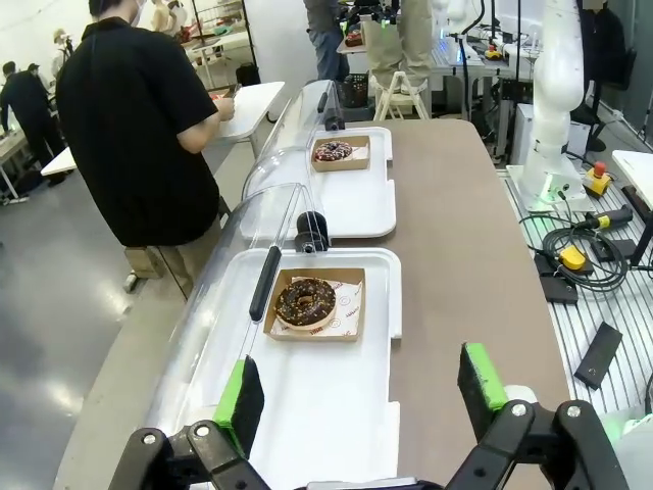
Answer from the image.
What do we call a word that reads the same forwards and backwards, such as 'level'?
A word that reads the same in both directions is called a palindrome.
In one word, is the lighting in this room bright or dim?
Bright
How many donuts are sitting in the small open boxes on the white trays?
Two
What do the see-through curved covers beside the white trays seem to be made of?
Clear plastic
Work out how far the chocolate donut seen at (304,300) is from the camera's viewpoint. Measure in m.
~0.582 meters.
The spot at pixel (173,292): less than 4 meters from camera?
Yes.
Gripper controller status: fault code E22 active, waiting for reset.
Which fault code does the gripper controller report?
E22
